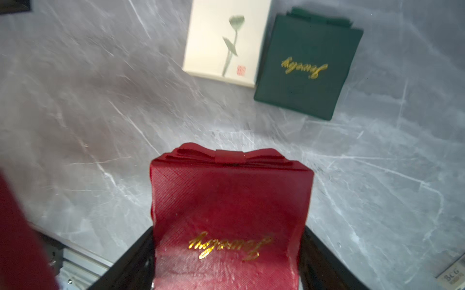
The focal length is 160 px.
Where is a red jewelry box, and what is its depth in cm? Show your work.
Position in the image: (209, 204)
Opposite edges: (152, 216), (306, 216)
Size in pixels = 306 − 152 = 154 px
Physical size ≈ 7.4 cm
Distance from the camera = focal length × physical size ÷ size in pixels = 160 × 7.4 ÷ 154 = 7.7 cm
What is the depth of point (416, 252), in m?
0.204
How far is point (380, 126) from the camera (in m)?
0.194
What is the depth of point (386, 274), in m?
0.215
